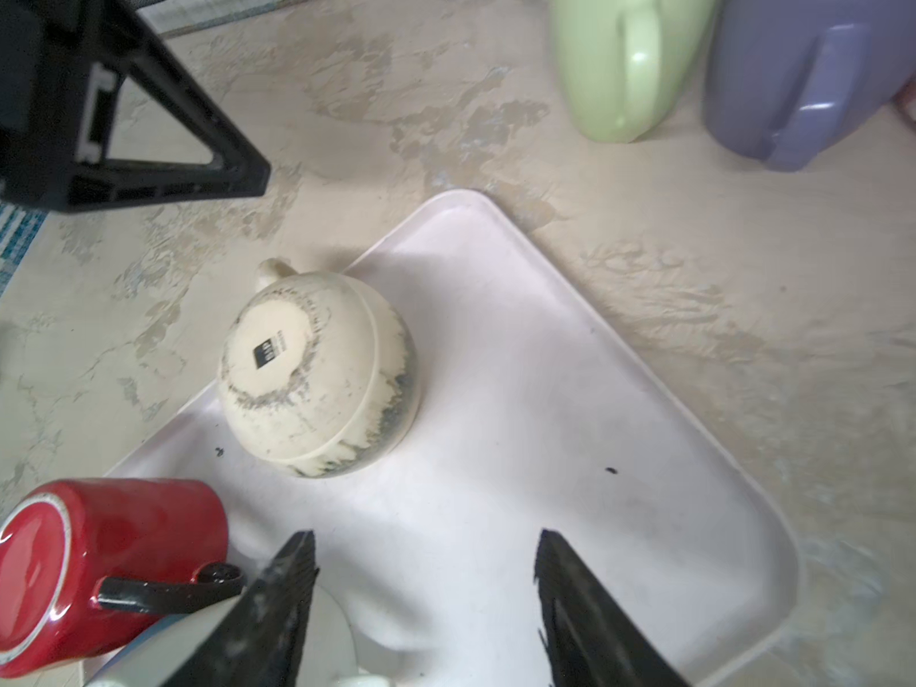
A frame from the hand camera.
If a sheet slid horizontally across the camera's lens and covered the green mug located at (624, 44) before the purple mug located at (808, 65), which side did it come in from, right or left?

left

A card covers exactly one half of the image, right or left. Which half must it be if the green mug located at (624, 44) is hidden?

right

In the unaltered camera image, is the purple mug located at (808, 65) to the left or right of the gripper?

right

